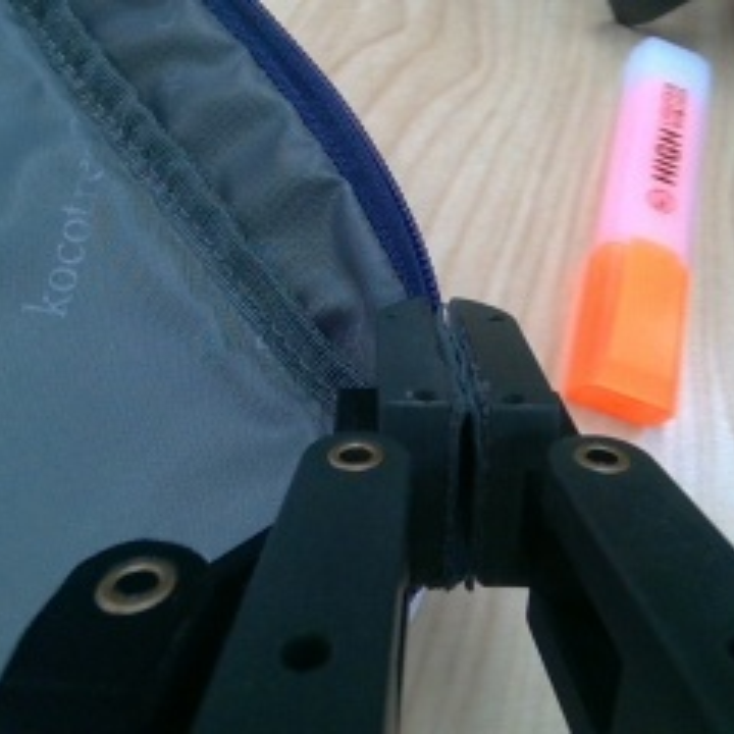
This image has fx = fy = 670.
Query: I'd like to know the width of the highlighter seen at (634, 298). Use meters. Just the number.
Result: 0.02
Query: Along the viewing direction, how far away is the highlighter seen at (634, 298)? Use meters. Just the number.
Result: 0.15
